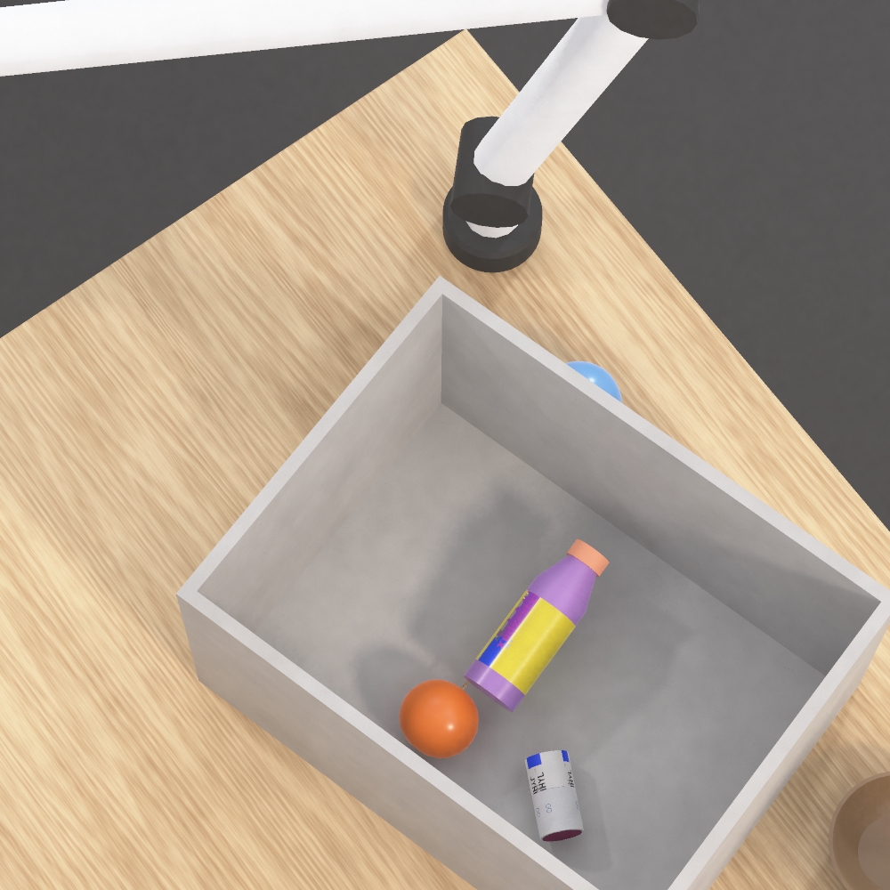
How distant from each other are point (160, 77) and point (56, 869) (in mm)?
1468

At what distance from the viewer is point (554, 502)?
7.625 ft

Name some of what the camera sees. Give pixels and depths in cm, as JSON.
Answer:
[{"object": "battery", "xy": [554, 796], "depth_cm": 221.0}]

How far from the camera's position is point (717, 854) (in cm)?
205.7

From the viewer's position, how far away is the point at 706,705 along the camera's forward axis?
2269 millimetres

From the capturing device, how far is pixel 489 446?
2340 millimetres

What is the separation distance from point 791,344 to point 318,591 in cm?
120.9

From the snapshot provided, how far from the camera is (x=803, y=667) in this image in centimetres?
227.9

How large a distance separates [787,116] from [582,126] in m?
0.238

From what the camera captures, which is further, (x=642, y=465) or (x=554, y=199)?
(x=554, y=199)

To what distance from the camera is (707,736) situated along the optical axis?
226.0cm

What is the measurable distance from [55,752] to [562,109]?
0.612 meters

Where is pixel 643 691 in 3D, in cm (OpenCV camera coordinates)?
(15.0, 18.6, 227.2)

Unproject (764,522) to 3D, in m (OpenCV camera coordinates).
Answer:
(0.223, 0.054, 2.095)

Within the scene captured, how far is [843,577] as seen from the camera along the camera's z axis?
2081 mm

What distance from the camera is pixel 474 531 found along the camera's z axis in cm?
231.5

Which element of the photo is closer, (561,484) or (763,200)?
(561,484)
